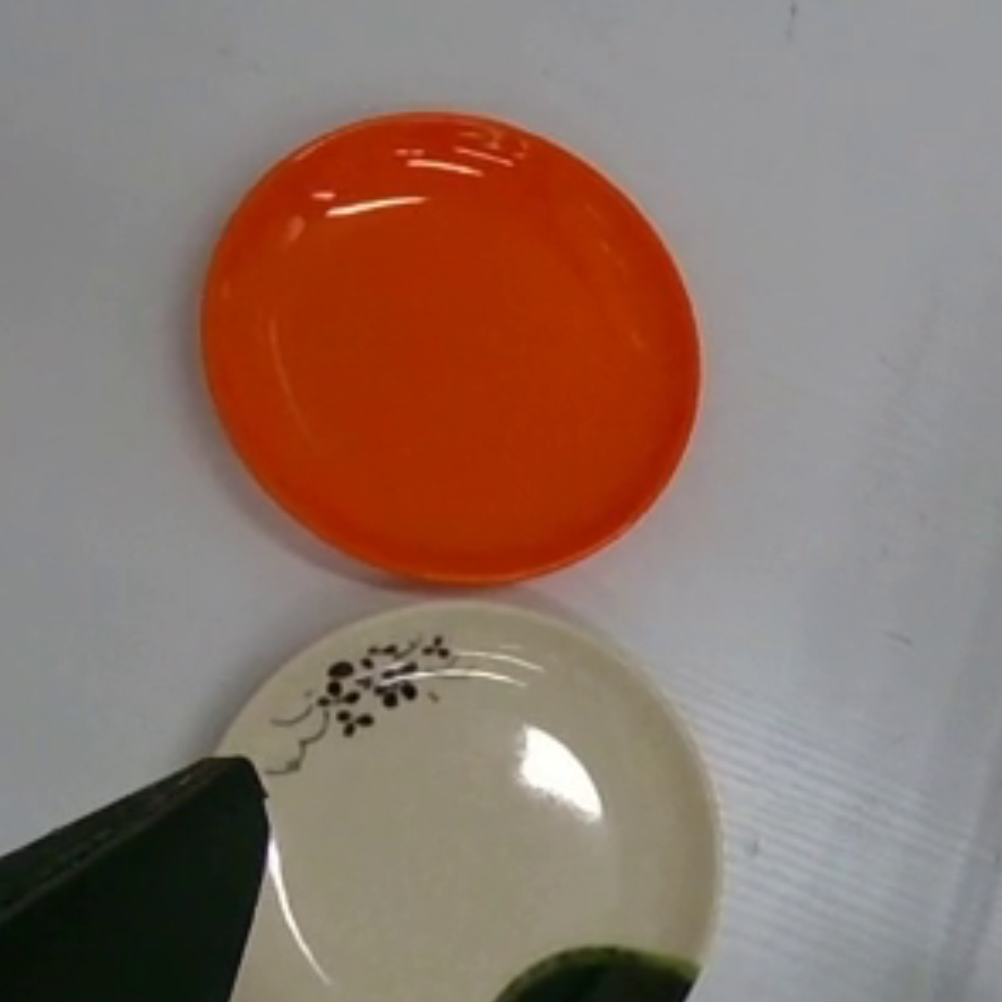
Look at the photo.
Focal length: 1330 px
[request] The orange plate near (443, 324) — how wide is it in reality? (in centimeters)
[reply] around 15.2 centimeters
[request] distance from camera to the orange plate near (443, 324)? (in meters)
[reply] around 0.416 meters
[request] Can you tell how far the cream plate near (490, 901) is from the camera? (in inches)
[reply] around 15.3 inches
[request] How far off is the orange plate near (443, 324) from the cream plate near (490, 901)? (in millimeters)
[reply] around 178 millimeters
